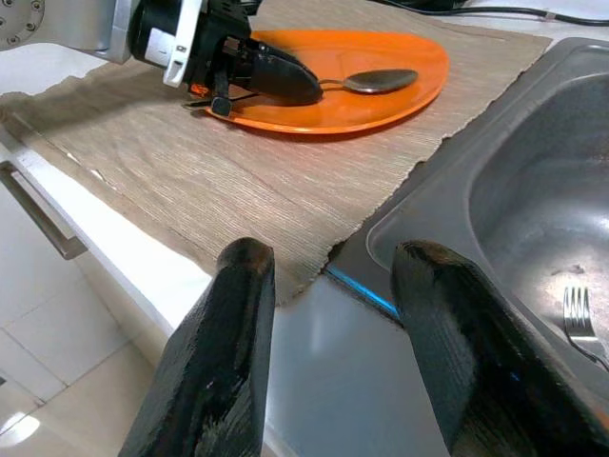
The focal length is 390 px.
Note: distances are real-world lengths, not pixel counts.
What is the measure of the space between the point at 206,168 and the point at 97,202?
0.231 feet

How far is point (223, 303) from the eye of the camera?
6.9 cm

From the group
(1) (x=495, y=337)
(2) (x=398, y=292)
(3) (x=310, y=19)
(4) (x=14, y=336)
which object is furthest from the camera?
(4) (x=14, y=336)

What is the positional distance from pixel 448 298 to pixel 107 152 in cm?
26.2

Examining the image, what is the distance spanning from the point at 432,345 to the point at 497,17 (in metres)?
0.526

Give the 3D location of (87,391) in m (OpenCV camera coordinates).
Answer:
(-0.559, 0.434, 0.972)

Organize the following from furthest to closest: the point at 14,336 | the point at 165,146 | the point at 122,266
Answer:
the point at 14,336 > the point at 165,146 > the point at 122,266

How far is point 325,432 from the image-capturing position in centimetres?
13.8

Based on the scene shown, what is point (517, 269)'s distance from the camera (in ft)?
1.320

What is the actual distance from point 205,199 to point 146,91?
16.7 centimetres

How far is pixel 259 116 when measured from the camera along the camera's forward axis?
0.280 metres

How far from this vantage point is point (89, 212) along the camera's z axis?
231 mm

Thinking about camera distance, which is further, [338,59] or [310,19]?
[310,19]

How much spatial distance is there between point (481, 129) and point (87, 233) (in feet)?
0.897

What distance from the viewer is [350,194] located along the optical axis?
222mm

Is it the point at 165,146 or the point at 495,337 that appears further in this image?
the point at 165,146

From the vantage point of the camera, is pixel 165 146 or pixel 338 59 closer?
pixel 165 146

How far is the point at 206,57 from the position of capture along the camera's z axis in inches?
9.86

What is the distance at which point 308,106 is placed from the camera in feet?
0.983

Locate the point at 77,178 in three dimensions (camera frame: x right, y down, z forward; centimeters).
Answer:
(-14.9, -2.9, 24.9)

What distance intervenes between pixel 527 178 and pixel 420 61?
15.9 centimetres

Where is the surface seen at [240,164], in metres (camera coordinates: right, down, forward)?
(-0.042, -0.038, 0.248)

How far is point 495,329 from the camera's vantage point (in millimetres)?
63
